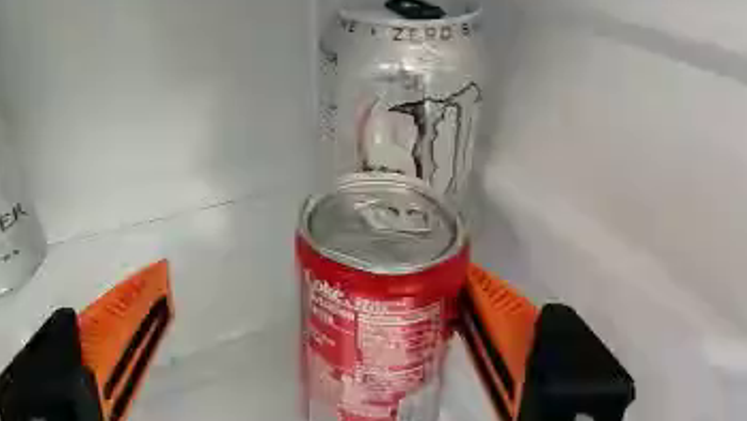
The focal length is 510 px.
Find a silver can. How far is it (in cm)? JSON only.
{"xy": [412, 97], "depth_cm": 17.6}
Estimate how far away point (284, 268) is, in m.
0.41
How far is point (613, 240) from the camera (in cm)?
18.1
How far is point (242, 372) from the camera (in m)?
0.41
